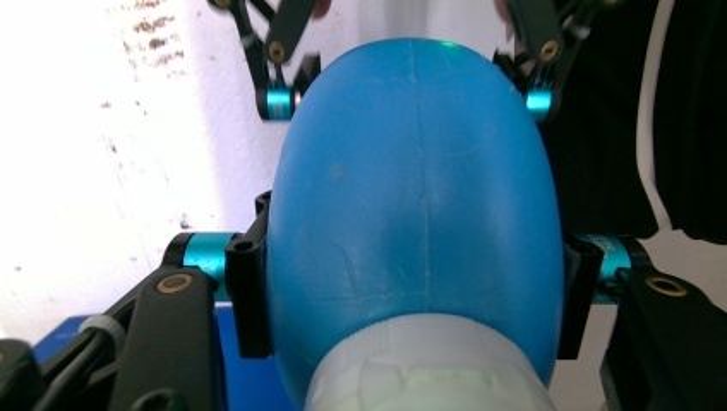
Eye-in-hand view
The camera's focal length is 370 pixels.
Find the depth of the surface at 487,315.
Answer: The depth is 6.6 cm.
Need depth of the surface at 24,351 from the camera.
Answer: 5.5 cm from the camera.
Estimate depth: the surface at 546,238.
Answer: About 7.2 cm.
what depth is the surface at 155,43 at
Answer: Somewhere near 24.9 cm.
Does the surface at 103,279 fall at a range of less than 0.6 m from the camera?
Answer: yes
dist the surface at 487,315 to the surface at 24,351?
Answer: Roughly 7.4 cm in a straight line.
